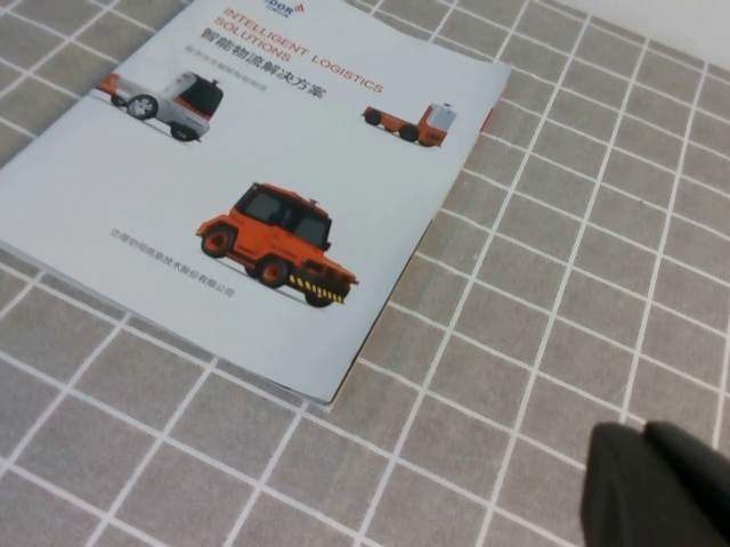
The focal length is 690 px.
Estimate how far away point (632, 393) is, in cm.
36.6
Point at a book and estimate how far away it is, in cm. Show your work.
Position in the image: (244, 187)
Edge pixels: (102, 80), (420, 239)
Apparent span = √((420 − 102)² + (239 − 80)²) = 356 px
True span ≈ 21.1 cm
Depth = focal length × true span ÷ apparent span = 690 × 21.1 ÷ 356 = 40.9 cm
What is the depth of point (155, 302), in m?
0.34
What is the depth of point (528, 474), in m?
0.33
